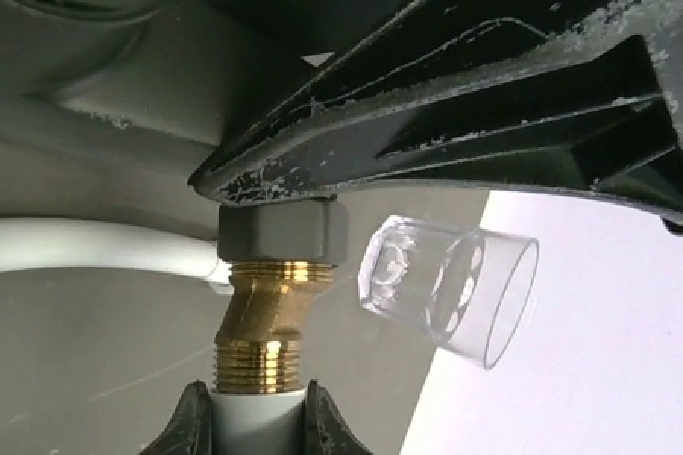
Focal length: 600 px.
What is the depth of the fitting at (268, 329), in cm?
12.9
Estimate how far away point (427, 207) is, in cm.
43.8
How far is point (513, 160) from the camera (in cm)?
12.6
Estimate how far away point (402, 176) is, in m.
0.12
